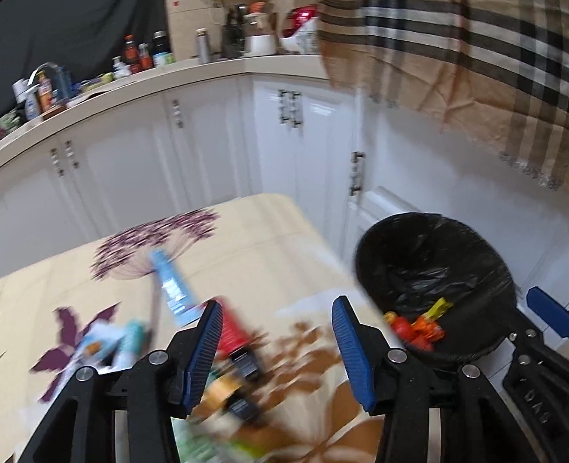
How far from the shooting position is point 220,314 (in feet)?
0.375

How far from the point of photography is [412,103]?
0.358 meters

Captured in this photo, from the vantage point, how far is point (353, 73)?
1.504ft

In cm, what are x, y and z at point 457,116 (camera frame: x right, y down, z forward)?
(25.1, -16.8, 29.4)

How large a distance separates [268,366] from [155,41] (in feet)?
5.378

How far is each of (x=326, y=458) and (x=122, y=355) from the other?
0.171 meters

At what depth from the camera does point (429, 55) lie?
0.941ft

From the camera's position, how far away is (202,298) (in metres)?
0.224

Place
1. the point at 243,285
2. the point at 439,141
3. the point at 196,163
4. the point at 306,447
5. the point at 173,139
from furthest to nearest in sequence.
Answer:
the point at 196,163, the point at 173,139, the point at 439,141, the point at 243,285, the point at 306,447

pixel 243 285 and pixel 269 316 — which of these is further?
pixel 243 285

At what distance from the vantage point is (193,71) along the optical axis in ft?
2.613

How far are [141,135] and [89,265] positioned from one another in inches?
30.29

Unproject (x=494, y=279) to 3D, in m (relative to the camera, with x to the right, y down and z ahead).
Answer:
(0.346, 0.075, 0.326)

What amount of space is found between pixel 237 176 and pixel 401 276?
2.988 ft

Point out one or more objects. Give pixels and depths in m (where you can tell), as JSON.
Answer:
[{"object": "light blue tube", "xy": [172, 283], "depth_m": 0.225}, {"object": "red bottle", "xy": [232, 332], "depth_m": 0.175}, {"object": "floral tablecloth", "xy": [16, 317]}]

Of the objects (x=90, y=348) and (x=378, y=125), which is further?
(x=378, y=125)

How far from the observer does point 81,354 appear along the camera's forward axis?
147 millimetres

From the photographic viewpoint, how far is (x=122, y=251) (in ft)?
0.915
